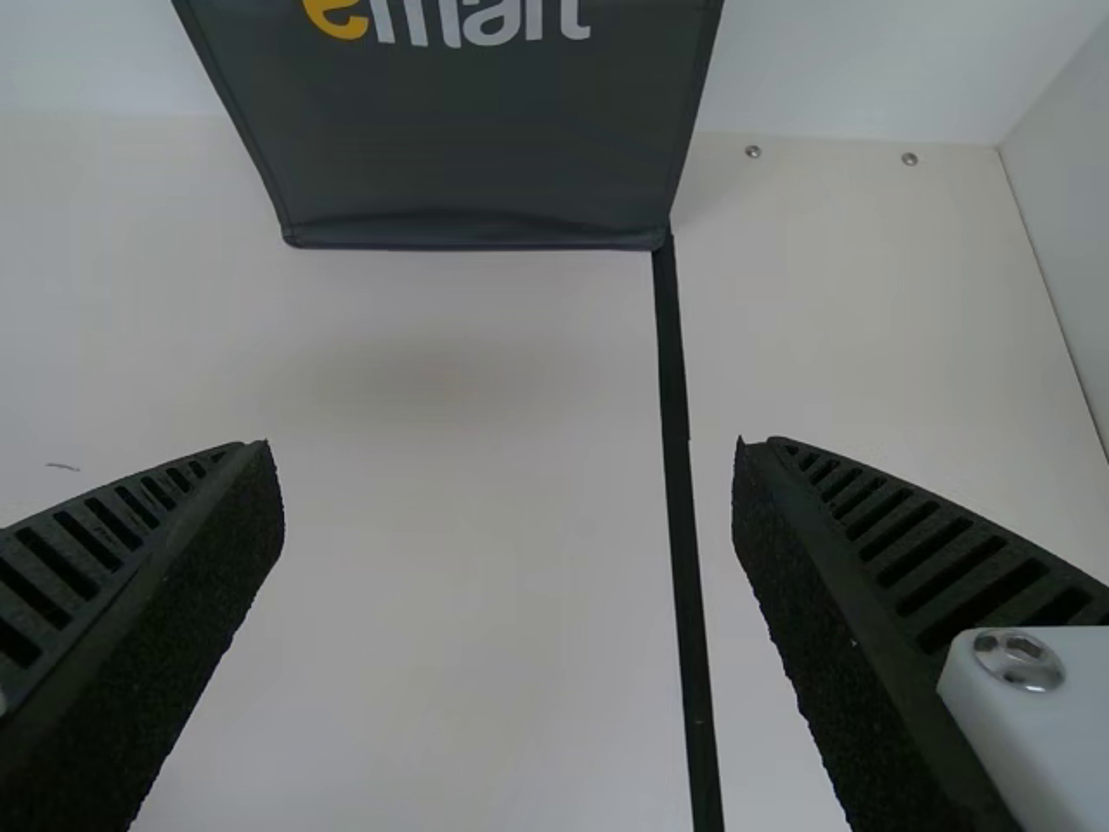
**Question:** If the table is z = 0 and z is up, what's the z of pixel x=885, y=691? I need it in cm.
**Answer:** 36.3 cm

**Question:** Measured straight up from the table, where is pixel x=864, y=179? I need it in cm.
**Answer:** 0.0 cm

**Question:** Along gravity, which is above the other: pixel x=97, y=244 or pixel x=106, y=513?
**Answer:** Pixel x=106, y=513

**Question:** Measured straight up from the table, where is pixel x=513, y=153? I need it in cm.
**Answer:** 10.1 cm

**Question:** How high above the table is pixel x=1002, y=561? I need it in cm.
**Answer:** 35.7 cm

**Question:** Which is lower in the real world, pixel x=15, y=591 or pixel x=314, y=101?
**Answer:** Pixel x=314, y=101

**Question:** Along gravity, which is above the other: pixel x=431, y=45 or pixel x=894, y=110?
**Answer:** Pixel x=431, y=45

